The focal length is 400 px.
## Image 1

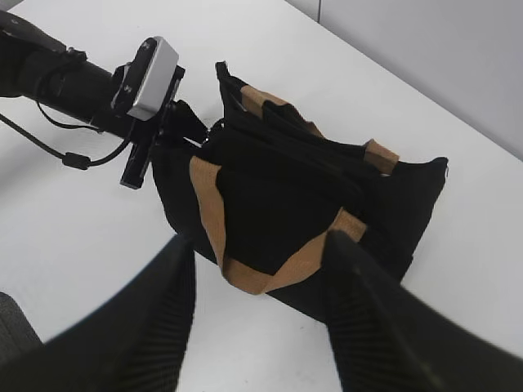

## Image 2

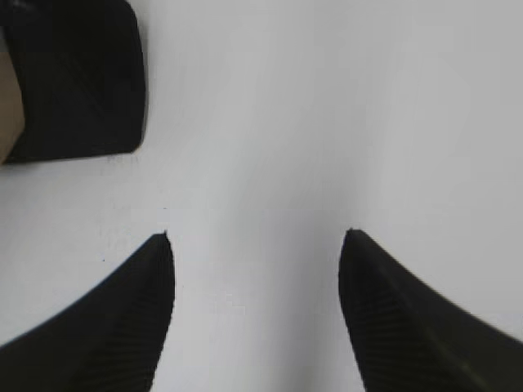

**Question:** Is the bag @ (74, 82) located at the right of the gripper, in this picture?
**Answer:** No

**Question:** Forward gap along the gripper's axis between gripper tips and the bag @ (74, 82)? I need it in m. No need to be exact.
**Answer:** Around 0.22 meters

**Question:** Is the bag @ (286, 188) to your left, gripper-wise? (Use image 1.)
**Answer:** No

